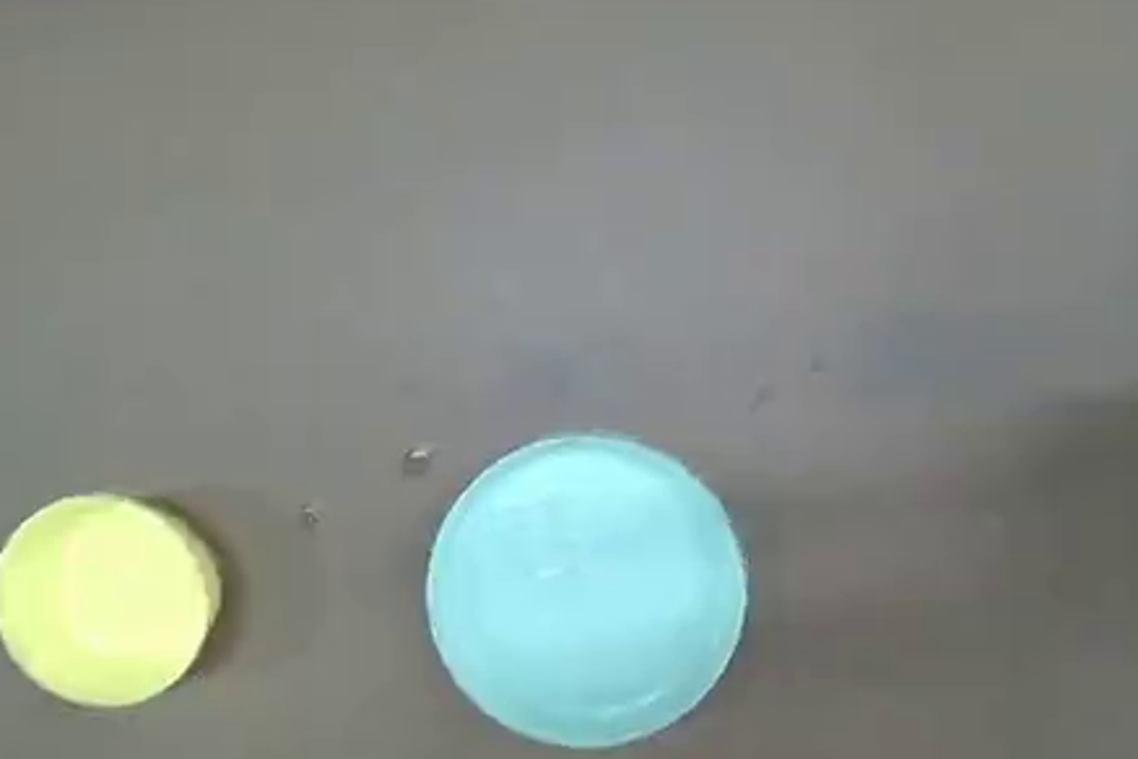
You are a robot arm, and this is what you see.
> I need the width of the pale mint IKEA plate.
185 mm
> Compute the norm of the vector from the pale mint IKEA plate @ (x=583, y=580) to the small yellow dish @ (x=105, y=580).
282 mm
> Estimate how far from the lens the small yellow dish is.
591 mm
